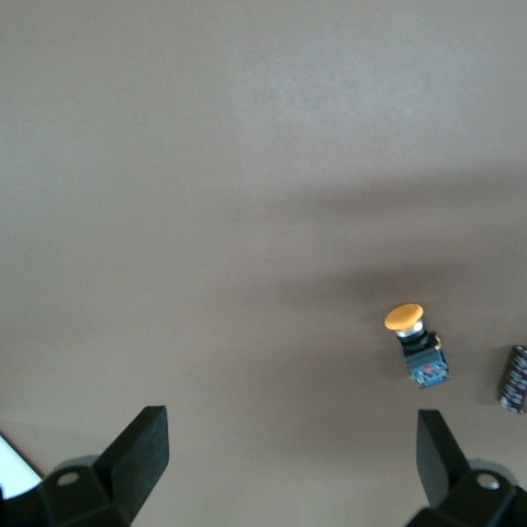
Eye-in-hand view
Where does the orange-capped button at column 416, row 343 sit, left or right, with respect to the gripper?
right
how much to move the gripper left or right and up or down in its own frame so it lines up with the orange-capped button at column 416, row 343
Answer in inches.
4.0 to the right and 1.7 down
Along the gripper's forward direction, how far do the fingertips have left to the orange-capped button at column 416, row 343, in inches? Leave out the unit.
9.5
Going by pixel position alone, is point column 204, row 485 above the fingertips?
no
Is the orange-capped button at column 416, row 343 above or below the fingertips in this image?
above
